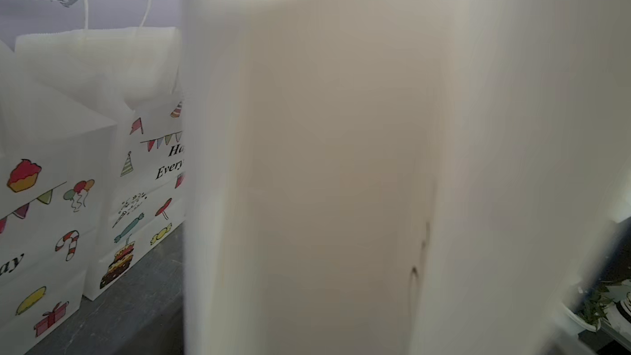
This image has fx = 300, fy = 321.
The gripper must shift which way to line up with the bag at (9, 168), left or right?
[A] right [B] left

B

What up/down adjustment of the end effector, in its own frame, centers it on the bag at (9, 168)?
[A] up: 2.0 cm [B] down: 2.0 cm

B

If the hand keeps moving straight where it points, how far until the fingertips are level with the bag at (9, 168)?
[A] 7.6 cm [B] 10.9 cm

B

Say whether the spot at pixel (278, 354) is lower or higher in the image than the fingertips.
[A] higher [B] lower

B

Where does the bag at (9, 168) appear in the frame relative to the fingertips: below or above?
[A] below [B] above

B

